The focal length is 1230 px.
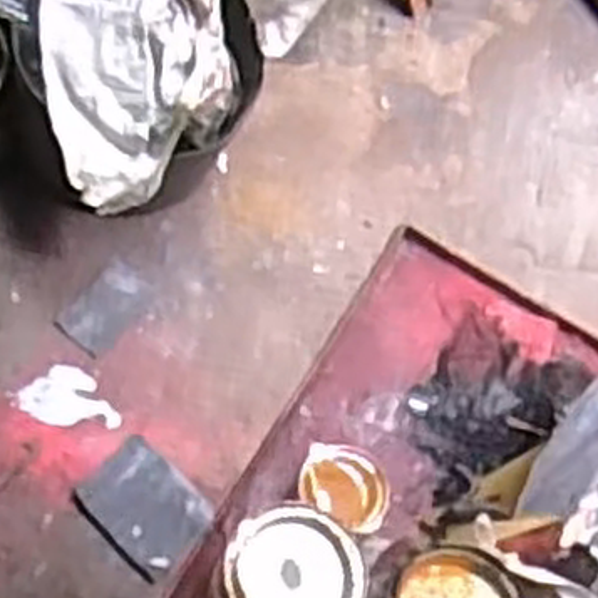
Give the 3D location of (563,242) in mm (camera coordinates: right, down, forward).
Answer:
(343, -72, 1686)

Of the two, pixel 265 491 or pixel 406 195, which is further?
pixel 406 195

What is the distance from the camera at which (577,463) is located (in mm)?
735

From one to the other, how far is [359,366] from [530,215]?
97.8 cm

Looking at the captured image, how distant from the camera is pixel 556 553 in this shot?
72.8 centimetres

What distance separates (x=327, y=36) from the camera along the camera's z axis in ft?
5.79

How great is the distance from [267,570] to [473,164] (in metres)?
1.16

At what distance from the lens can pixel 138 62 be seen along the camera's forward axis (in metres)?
1.37

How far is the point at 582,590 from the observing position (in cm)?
70.5

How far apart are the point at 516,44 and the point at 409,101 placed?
0.650ft

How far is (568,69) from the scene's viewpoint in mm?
1821

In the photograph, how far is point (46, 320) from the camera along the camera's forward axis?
1507 mm

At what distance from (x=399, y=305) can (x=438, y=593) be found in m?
0.21

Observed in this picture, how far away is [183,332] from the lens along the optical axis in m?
1.53

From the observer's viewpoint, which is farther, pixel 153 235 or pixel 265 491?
pixel 153 235

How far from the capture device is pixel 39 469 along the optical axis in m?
1.42

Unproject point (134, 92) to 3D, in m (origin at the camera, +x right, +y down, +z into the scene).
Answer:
(-0.183, -0.228, 1.377)

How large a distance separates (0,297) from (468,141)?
0.67 m

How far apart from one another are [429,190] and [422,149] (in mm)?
61

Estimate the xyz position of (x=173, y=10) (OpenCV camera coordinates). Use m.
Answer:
(-0.139, -0.315, 1.375)
